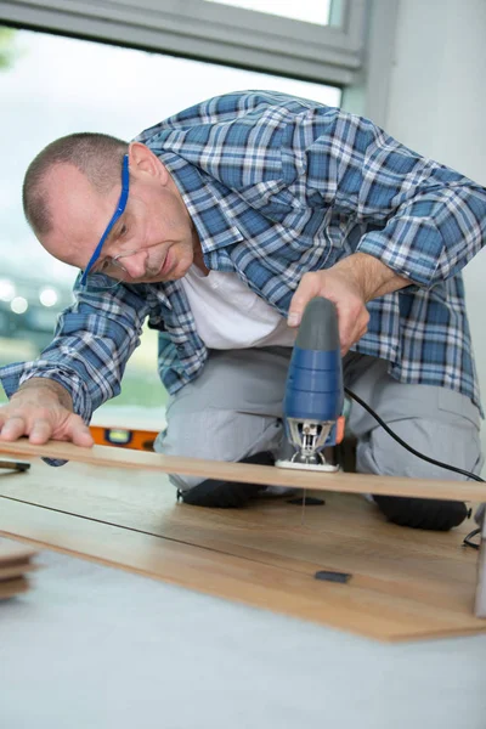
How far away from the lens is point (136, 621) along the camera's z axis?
1065 millimetres

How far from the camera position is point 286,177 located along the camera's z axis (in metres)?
1.81

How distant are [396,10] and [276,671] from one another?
9.53ft

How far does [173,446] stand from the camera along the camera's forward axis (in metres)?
2.28

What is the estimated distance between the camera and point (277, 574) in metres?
1.40

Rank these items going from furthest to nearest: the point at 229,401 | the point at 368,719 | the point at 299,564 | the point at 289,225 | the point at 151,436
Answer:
1. the point at 151,436
2. the point at 229,401
3. the point at 289,225
4. the point at 299,564
5. the point at 368,719

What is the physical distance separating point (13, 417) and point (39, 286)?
73.9 inches

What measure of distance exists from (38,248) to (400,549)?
6.98ft

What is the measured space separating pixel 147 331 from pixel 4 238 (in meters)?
0.68

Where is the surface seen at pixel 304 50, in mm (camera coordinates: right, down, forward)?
(239, -1221, 3240)

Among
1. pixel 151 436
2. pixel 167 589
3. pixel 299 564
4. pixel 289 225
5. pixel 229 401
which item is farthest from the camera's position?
pixel 151 436

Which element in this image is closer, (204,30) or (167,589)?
(167,589)

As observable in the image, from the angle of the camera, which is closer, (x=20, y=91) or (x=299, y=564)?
(x=299, y=564)

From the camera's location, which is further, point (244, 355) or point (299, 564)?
point (244, 355)

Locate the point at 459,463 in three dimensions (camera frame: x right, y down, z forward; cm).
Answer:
(54, 25, 209)

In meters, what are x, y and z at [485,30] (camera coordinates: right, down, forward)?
(0.90, -1.24, 3.11)

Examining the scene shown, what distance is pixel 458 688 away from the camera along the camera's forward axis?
0.91 metres

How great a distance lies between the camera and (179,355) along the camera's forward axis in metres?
2.29

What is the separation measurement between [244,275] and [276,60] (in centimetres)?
166

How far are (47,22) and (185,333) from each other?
61.2 inches

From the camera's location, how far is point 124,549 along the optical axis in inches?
58.4

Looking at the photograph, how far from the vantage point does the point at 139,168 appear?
5.94 ft

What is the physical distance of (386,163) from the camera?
5.81 feet
